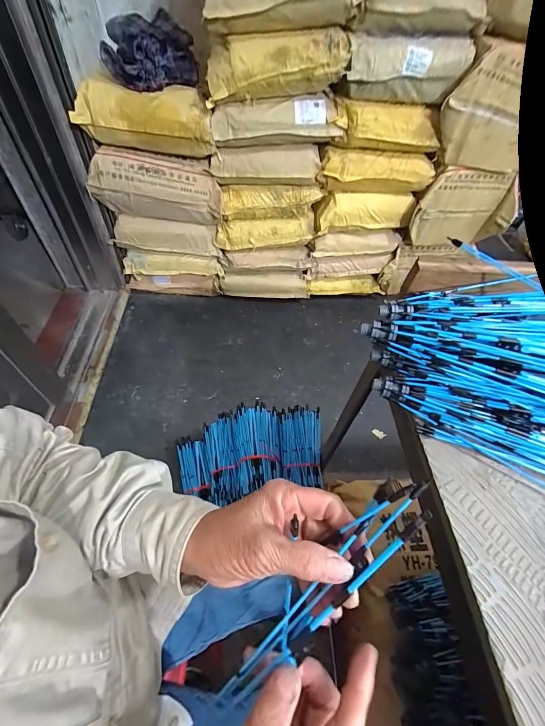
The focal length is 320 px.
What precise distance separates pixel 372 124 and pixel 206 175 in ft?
1.901

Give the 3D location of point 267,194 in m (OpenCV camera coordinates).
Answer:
(-0.018, -0.640, 1.208)

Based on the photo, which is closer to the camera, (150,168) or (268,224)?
(150,168)

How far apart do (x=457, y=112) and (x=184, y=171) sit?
2.964 ft

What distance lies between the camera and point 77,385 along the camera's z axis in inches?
46.40

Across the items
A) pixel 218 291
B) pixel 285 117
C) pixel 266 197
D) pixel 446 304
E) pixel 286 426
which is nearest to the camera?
pixel 446 304

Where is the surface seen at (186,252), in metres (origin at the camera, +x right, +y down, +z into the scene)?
(-0.358, -0.459, 1.322)

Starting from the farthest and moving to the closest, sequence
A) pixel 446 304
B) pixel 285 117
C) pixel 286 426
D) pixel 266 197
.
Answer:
pixel 266 197
pixel 285 117
pixel 286 426
pixel 446 304

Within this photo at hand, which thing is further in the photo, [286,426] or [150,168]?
[150,168]

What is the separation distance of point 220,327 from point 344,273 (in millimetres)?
617

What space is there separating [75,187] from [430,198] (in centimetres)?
128.0

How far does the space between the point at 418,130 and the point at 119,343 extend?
1340 millimetres

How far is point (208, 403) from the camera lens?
1.187m

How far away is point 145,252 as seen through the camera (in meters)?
1.310

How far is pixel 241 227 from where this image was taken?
128.9 cm

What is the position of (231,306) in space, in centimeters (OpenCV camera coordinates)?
(-18.7, -26.1, 146.3)

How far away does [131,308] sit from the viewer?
1.405 metres

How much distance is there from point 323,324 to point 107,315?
96.5 centimetres

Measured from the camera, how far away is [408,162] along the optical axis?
1129 mm

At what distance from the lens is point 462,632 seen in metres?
0.561

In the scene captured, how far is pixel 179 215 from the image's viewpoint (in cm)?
123.2

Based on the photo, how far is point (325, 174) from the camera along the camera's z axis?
1.130m
